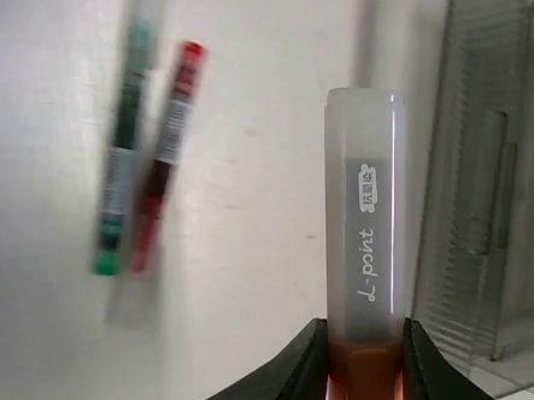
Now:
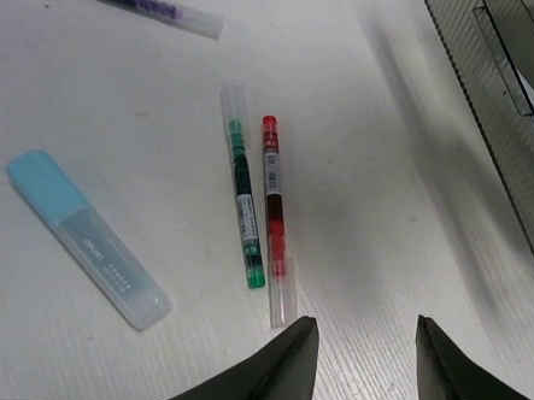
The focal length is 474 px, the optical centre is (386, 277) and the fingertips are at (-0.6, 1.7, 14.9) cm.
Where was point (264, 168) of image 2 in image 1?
[164, 119]
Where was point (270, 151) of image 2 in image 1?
[180, 98]
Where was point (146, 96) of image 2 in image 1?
out of view
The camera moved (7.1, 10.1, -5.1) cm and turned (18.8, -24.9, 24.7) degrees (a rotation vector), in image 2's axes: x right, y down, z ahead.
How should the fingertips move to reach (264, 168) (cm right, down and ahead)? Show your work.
Same point in image 1: (164, 119)
Lens distortion: small
Corrected for the turn = (164, 119) rotated by (-18.8, 24.9, -24.7) degrees = (376, 337)
Parallax in y = 337 - 168 = 169 px
Pixels from centre = 337 - 277 = 60 px
Depth = (focal length * move down - pixels from centre * move ahead) / parallax = (474 * 10.1 - 60 * (-5.1)) / 169 = (4787.4 - (-306)) / 169 = 5093.4 / 169 = 30.1 cm
Right of the camera = (x - centre x) * depth / focal length = (264 - 386) * 30.1 / 474 = -7.7 cm
Down from the camera = (y - centre y) * depth / focal length = (168 - 277) * 30.1 / 474 = -6.9 cm
Offset = (right, down, depth) - fingertips = (-7.7, -6.9, 30.1) - (-0.6, 1.7, 14.9) = (-7.1, -8.6, 15.2) cm
If I closed now, would that point be between the fingertips? no
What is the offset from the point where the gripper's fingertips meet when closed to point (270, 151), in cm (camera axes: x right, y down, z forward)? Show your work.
Same point in image 1: (180, 98)
Lens distortion: small
Corrected for the turn = (180, 98) rotated by (-18.8, 24.9, -24.7) degrees = (381, 314)
Parallax in y = 314 - 151 = 163 px
Pixels from centre = 314 - 277 = 37 px
Depth = (focal length * move down - pixels from centre * move ahead) / parallax = (474 * 10.1 - 37 * (-5.1)) / 163 = (4787.4 - (-188.7)) / 163 = 4976.1 / 163 = 30.5 cm
Right of the camera = (x - centre x) * depth / focal length = (270 - 386) * 30.5 / 474 = -7.5 cm
Down from the camera = (y - centre y) * depth / focal length = (151 - 277) * 30.5 / 474 = -8.1 cm
Offset = (right, down, depth) - fingertips = (-7.5, -8.1, 30.5) - (-0.6, 1.7, 14.9) = (-6.9, -9.8, 15.6) cm
If I closed now, would that point be between the fingertips? no
